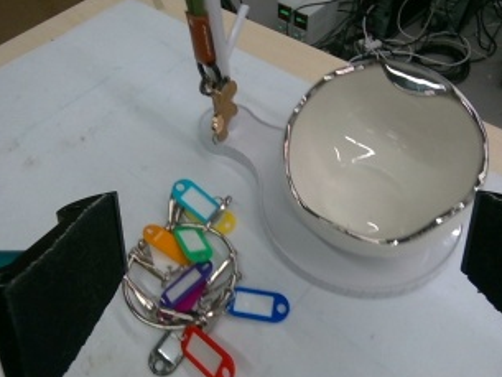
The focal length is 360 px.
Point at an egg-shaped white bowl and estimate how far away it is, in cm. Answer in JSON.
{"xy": [387, 140], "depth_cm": 28.0}
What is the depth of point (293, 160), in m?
0.246
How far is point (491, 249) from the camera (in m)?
0.083
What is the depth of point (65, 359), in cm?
6.5
